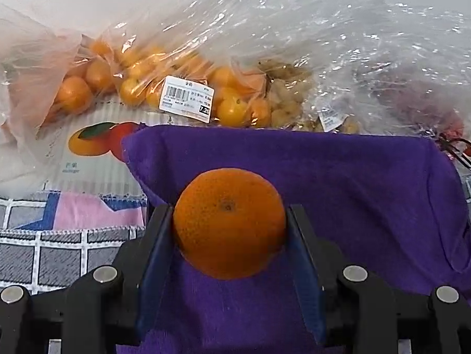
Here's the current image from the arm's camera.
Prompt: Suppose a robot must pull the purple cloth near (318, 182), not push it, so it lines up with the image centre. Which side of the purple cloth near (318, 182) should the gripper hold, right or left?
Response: left

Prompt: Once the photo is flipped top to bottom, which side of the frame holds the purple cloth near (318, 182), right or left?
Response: right

